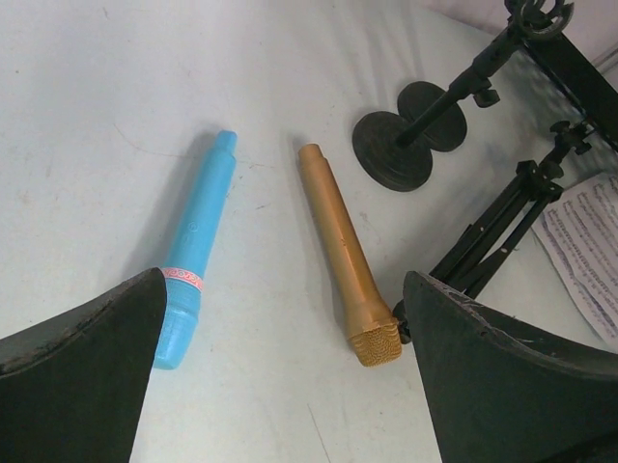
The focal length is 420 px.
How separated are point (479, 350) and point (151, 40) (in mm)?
471

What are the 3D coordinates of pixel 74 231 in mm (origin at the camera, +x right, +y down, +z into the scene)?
(-193, 0, 329)

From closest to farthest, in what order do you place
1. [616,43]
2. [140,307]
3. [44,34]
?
[140,307] < [44,34] < [616,43]

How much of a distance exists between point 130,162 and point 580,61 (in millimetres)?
600

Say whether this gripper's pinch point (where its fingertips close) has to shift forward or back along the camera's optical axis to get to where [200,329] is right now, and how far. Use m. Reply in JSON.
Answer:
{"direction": "forward", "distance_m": 0.193}

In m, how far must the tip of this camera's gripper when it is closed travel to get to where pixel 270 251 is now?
0.255

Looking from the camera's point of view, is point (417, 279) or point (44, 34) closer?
point (417, 279)

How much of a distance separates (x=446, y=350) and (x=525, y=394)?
1.42 inches

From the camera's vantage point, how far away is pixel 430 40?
691 mm

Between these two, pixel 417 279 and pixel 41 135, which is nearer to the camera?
pixel 417 279

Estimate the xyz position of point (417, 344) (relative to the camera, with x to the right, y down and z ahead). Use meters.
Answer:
(0.035, 0.037, 0.136)

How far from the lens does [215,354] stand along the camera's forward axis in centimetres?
34.0

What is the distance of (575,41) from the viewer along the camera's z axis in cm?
85.1

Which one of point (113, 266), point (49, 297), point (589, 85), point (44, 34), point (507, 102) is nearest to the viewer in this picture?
point (49, 297)

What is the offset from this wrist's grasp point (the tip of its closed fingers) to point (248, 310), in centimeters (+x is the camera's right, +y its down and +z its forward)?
(-4.5, 5.2, 22.0)

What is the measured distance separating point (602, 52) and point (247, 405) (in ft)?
3.242

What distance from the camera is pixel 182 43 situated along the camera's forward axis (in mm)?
460

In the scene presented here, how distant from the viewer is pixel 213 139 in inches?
16.75

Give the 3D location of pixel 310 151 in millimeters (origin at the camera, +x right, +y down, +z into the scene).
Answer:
(1, -86, 450)

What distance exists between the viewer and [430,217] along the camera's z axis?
1.701 feet

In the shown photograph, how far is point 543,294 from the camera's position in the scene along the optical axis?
55.3 cm

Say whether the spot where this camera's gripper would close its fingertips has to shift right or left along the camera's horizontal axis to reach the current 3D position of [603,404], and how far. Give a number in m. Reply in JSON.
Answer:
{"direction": "right", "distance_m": 0.049}

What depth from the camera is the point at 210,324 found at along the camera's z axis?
0.348 m

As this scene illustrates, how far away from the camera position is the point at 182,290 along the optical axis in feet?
1.005

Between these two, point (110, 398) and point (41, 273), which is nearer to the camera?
point (110, 398)

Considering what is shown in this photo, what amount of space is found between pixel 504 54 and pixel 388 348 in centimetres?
28.8
